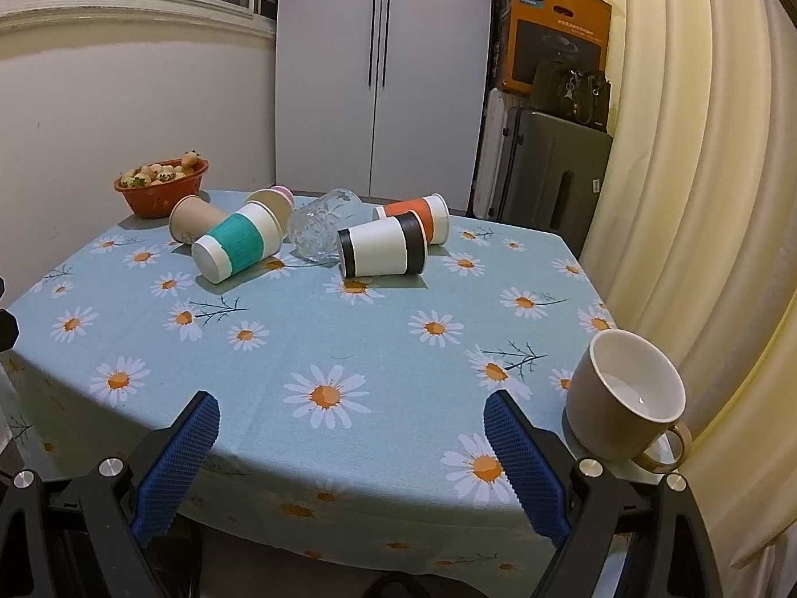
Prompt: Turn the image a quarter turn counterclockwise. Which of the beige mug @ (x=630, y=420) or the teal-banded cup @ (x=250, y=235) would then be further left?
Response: the teal-banded cup

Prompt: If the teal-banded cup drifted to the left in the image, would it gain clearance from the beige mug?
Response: yes

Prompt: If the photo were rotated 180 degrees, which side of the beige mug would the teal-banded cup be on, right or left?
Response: right

